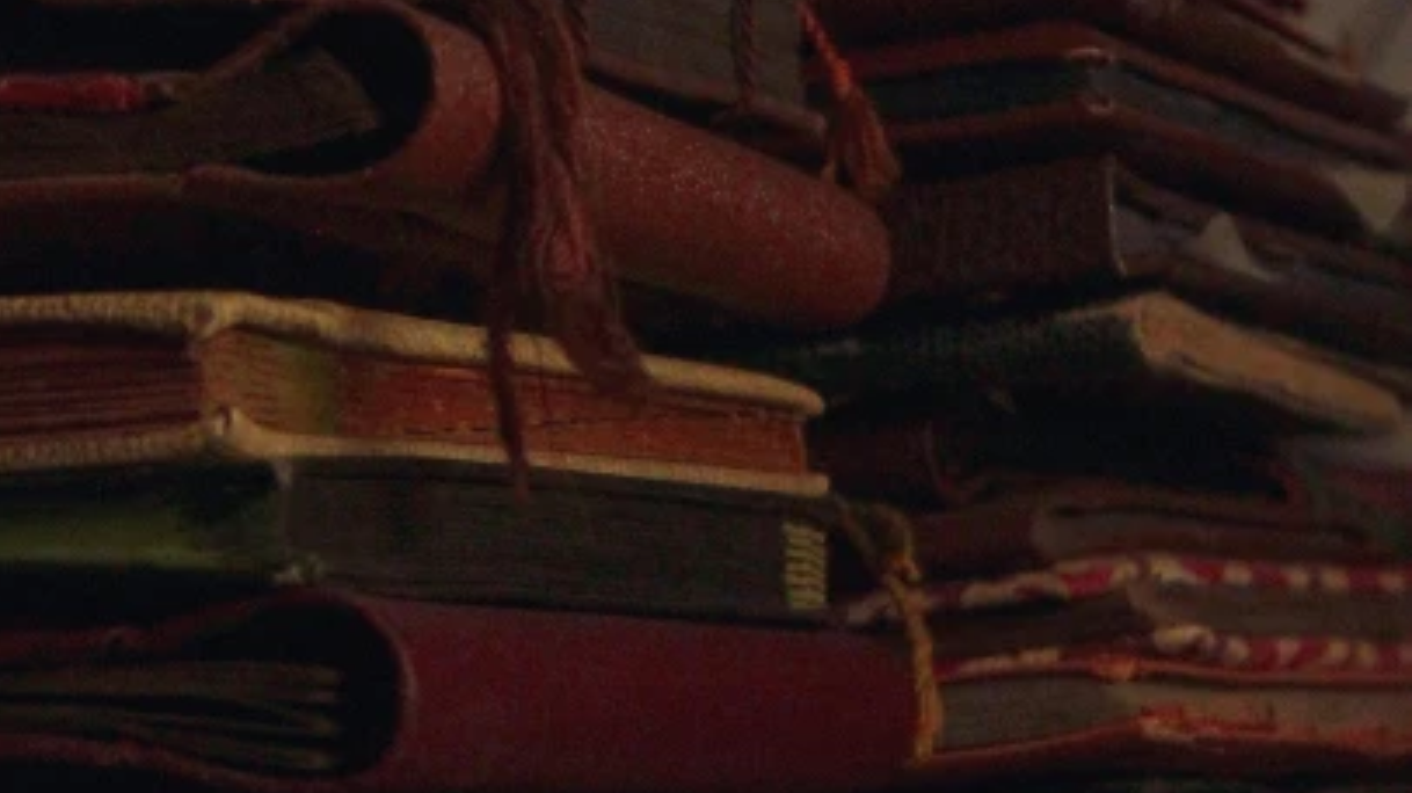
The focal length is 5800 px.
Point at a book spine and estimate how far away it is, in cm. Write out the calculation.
Location: (464, 415)
Edges: (193, 380), (805, 450)
Span in the image = √((805 - 193)² + (450 - 380)²) = 616 px
True span ≈ 17.7 cm
Distance = focal length · true span / span in the image = 5800 · 17.7 / 616 = 166.7 cm
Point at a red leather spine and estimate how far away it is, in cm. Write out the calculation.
Location: (627, 182)
Edges: (196, 168), (885, 252)
Span in the image = √((885 - 196)² + (252 - 168)²) = 694 px
True span ≈ 20.7 cm
Distance = focal length · true span / span in the image = 5800 · 20.7 / 694 = 173.0 cm
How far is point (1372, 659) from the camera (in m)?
2.155
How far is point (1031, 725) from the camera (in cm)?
197.4
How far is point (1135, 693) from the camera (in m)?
1.986
